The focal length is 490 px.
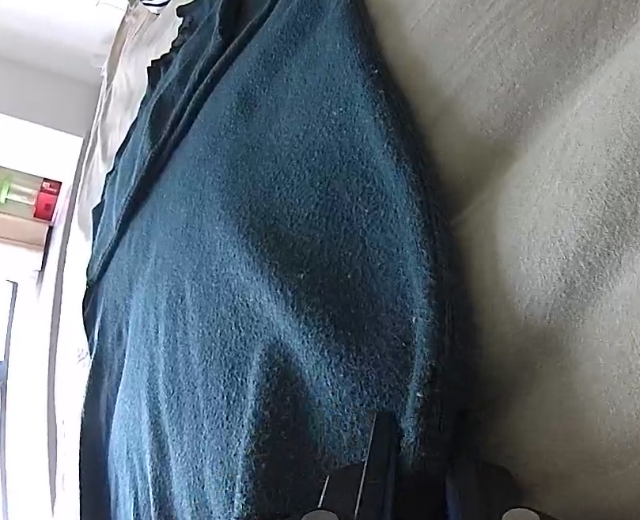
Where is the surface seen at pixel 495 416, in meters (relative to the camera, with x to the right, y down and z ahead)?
(0.045, 0.041, 0.117)

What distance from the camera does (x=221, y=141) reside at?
32.1cm

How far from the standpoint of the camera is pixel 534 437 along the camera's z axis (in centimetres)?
10.7

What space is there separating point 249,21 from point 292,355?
0.294 m

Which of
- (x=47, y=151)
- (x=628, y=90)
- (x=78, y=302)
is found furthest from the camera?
(x=47, y=151)

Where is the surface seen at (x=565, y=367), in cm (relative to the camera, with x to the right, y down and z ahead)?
(5.8, 2.5, 10.4)

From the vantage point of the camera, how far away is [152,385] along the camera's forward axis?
31.9 cm

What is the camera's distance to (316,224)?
196 millimetres

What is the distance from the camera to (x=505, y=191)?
13.2 centimetres

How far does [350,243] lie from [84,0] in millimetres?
2391

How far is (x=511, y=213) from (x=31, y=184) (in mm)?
2816

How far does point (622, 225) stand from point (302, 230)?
129 mm

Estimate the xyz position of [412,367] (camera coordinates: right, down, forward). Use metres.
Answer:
(0.025, 0.030, 0.131)

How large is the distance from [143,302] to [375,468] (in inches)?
12.80

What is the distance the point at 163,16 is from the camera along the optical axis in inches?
31.98

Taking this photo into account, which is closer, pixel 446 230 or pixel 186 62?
pixel 446 230

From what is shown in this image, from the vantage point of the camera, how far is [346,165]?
19.2cm

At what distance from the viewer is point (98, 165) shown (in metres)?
0.850

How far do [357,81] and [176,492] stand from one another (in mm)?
237

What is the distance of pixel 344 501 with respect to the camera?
87 mm

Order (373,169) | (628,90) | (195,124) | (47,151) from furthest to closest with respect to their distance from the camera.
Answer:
(47,151), (195,124), (373,169), (628,90)

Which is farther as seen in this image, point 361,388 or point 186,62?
point 186,62

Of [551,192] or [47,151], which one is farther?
[47,151]
